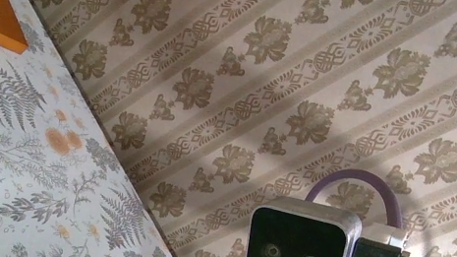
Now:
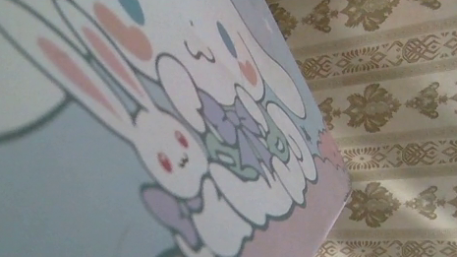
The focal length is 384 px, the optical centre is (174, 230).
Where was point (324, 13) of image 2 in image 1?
[122, 31]
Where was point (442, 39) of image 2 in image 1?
[216, 13]
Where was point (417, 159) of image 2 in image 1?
[247, 112]
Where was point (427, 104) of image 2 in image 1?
[232, 67]
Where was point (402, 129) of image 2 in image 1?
[224, 94]
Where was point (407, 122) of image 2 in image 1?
[225, 87]
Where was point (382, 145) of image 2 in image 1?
[217, 113]
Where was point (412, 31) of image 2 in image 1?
[191, 16]
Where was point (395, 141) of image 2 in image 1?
[224, 105]
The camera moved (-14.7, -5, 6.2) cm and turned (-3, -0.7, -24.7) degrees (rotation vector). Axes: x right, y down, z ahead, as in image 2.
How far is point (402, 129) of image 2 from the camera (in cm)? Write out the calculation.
Match in image 1: (224, 94)
Lens distortion: small
Without the rotation = (224, 94) rotated by (3, 0.7, 24.7) degrees = (287, 107)
Disparity in x = 287 - 402 = -115 px
Pixels from centre = 287 - 174 = 113 px
Depth = (focal length × move right - pixels from centre × move ahead) / disparity = (384 × (-14.7) - 113 × 6.2) / (-115) = (-5644.8 - 700.6) / (-115) = -6345.4 / (-115) = 55.2 cm
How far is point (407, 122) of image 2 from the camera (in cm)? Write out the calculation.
Match in image 1: (225, 87)
Lens distortion: small
Without the rotation = (225, 87) rotated by (3, 0.7, 24.7) degrees = (291, 100)
Disparity in x = 291 - 407 = -116 px
Pixels from centre = 291 - 174 = 117 px
Depth = (focal length × move right - pixels from centre × move ahead) / disparity = (384 × (-14.7) - 117 × 6.2) / (-116) = (-5644.8 - 725.4) / (-116) = -6370.2 / (-116) = 54.9 cm
